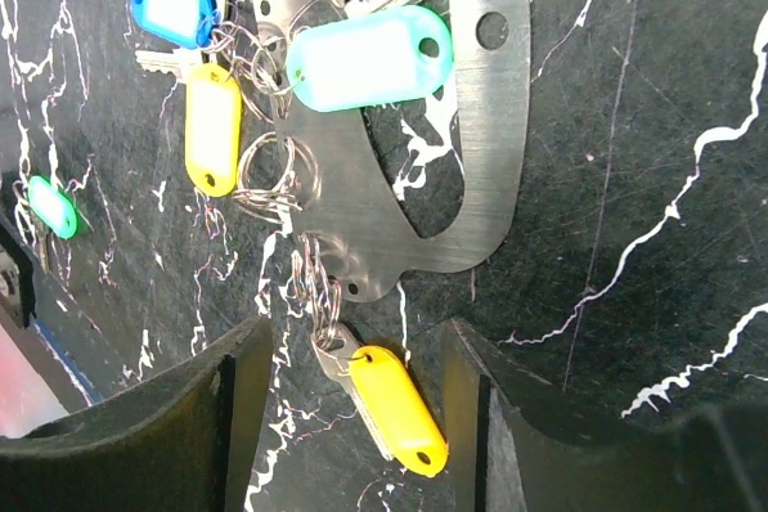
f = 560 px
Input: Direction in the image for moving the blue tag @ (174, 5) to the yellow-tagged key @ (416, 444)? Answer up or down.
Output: down
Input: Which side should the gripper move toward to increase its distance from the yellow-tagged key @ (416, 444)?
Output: left
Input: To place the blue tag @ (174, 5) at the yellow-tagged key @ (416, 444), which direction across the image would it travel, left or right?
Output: right
